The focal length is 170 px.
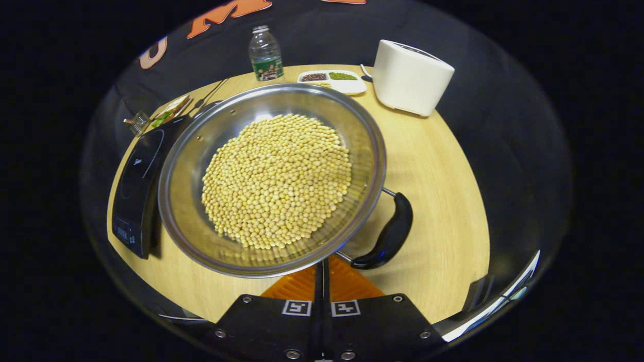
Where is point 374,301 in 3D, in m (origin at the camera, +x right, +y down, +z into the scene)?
(0.026, 0.064, 0.058)

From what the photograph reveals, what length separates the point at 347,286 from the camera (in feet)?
0.27

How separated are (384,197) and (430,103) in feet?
0.78

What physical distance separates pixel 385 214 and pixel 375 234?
3.2 centimetres

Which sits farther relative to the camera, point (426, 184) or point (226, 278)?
point (426, 184)

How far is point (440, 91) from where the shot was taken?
21.3cm

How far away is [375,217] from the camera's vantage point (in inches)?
7.72

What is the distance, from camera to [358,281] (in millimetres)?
86

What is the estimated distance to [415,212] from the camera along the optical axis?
7.81 inches

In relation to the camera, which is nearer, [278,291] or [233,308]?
[233,308]

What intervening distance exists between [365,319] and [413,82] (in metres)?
0.35

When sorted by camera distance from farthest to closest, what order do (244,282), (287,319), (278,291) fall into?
(244,282), (278,291), (287,319)

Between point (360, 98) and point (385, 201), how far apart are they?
266 mm

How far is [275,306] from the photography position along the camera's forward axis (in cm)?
5.5

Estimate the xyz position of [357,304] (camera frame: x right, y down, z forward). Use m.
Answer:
(0.017, 0.064, 0.058)

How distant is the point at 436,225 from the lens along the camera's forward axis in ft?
0.61

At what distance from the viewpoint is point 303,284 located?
0.08 meters
